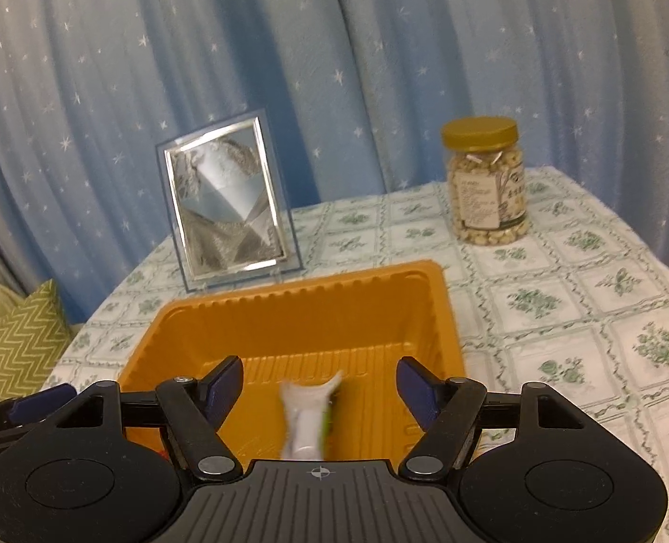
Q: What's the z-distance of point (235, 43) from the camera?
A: approximately 22.2 in
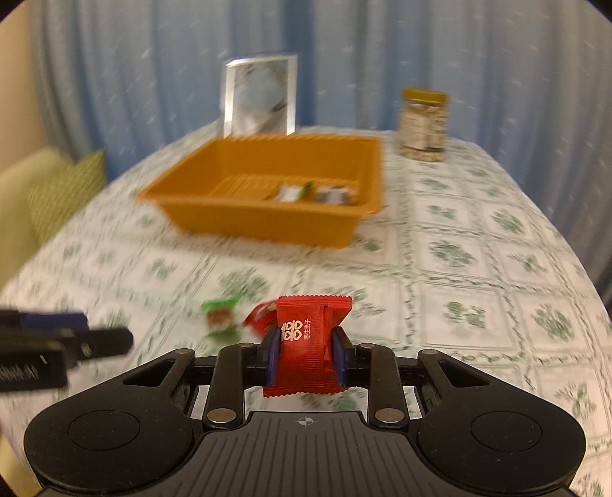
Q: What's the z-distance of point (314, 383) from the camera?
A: approximately 5.1 in
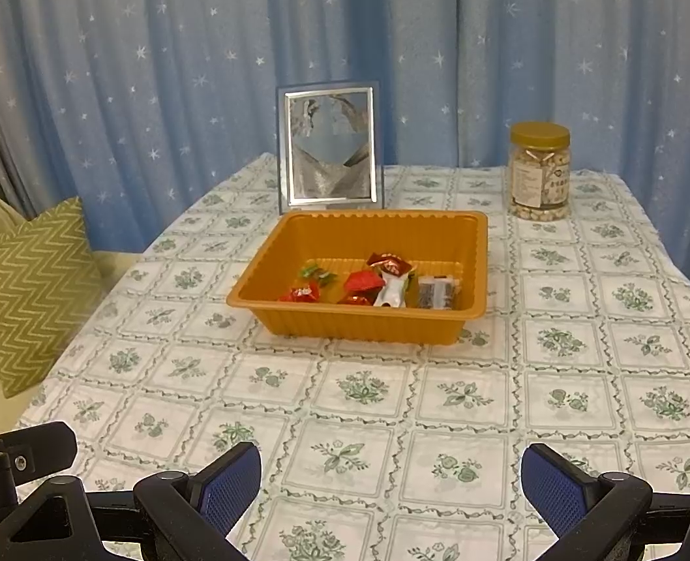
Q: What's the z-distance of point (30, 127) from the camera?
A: approximately 46.8 in
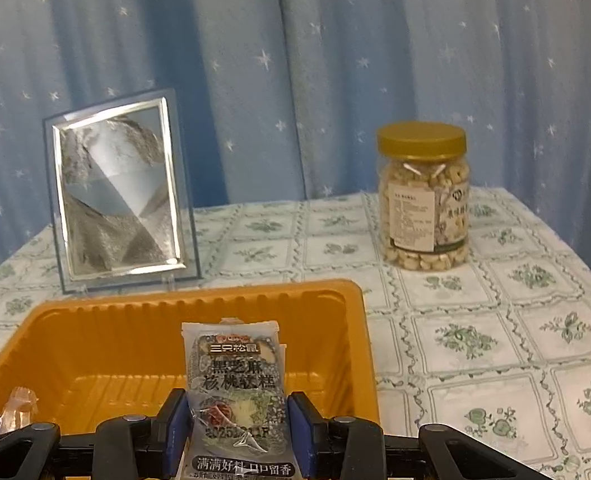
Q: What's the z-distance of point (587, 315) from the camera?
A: approximately 12.5 in
